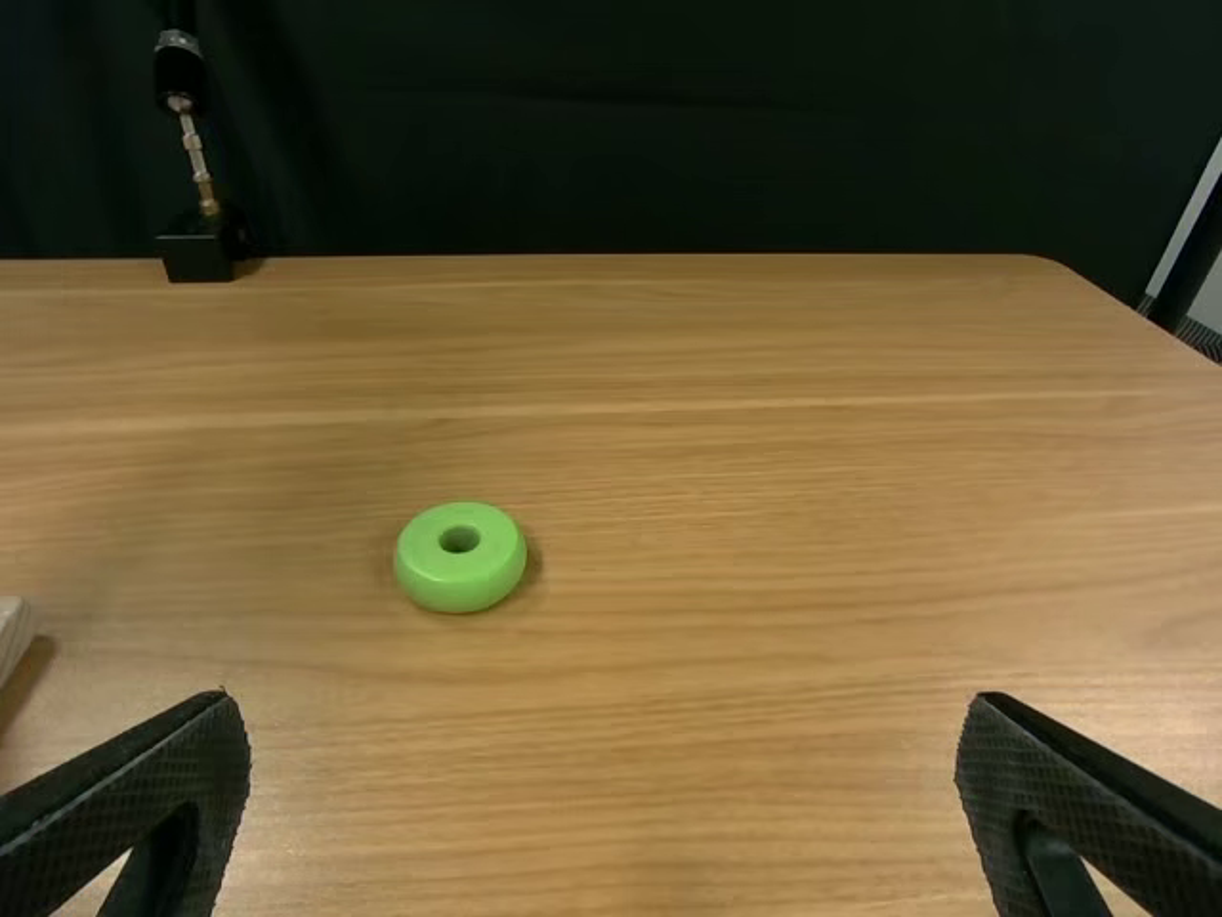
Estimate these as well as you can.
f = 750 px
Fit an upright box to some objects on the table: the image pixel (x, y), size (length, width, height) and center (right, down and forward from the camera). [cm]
1. green toy ring: [451, 556], [5.0, 4.7, 2.0], [-6.0, 4.3, 30.3] cm

